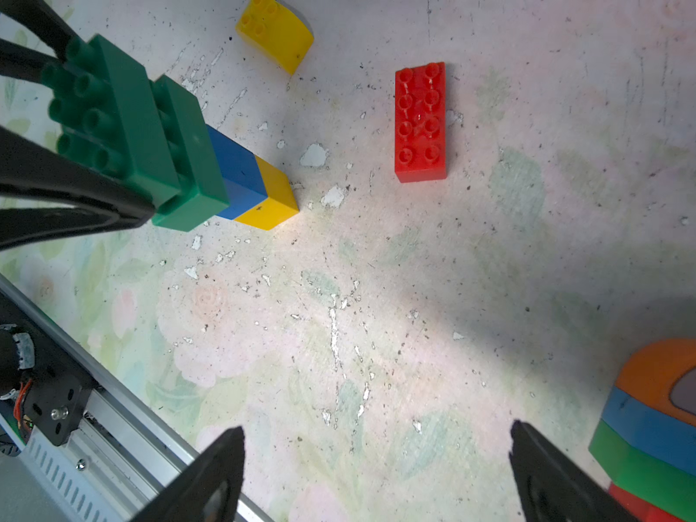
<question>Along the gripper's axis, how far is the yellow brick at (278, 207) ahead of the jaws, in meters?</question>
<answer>0.143</answer>
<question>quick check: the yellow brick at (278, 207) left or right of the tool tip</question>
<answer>left</answer>
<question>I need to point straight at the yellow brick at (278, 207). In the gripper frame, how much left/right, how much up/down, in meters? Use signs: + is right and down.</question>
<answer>(-0.067, -0.031)</answer>
